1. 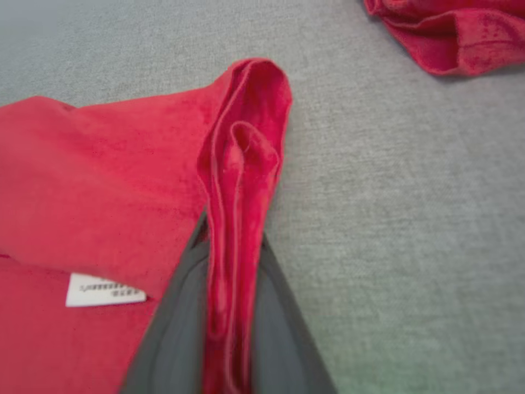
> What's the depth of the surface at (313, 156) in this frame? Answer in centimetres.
around 10.9 cm
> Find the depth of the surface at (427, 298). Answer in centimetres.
around 8.5 cm
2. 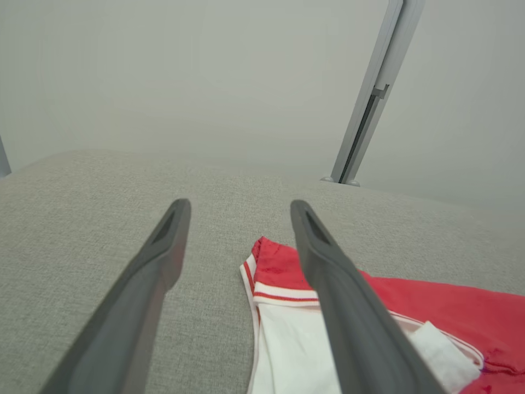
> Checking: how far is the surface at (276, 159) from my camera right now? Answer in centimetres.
around 74.2 cm
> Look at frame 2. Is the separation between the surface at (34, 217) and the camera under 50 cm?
yes
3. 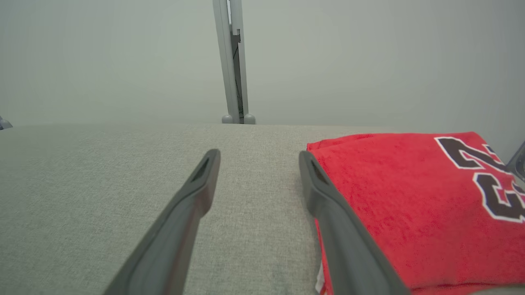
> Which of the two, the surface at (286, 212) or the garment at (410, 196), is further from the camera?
the surface at (286, 212)
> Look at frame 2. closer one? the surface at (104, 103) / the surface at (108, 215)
the surface at (108, 215)
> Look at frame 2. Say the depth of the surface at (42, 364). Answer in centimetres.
around 15.7 cm
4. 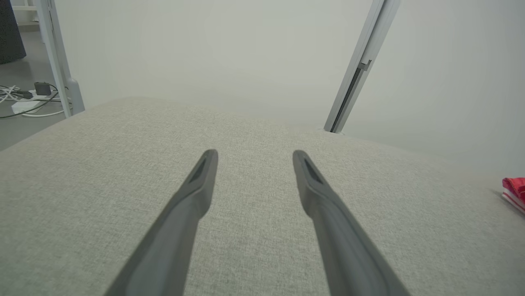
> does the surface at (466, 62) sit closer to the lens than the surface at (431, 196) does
no
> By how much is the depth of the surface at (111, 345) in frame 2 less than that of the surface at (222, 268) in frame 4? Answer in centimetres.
11.0 cm
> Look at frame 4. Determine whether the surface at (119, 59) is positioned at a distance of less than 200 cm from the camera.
yes
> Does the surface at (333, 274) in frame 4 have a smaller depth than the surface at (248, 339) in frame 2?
yes
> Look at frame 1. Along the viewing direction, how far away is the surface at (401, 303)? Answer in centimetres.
around 8.5 cm
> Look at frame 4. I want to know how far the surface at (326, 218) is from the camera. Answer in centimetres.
around 6.9 cm
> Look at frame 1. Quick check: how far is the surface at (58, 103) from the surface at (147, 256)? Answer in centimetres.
around 9.5 cm
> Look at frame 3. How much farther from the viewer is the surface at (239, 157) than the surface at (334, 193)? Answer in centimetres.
around 21.0 cm
